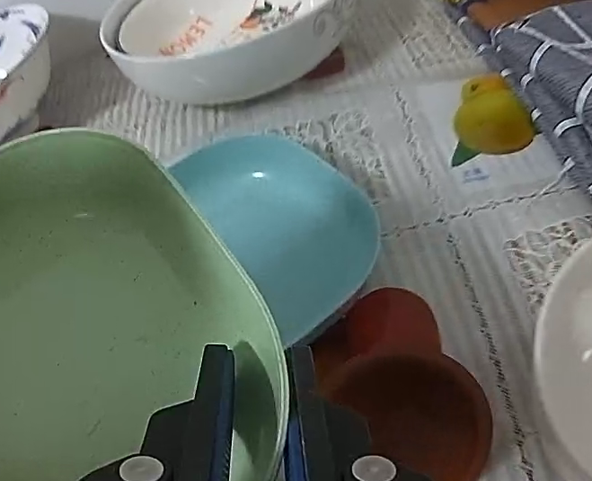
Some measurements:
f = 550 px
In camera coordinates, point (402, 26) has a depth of 16.3 inches.
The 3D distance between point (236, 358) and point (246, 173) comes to 8.4 inches.
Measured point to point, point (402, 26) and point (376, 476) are 15.8 inches apart.
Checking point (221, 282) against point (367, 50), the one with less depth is point (221, 282).
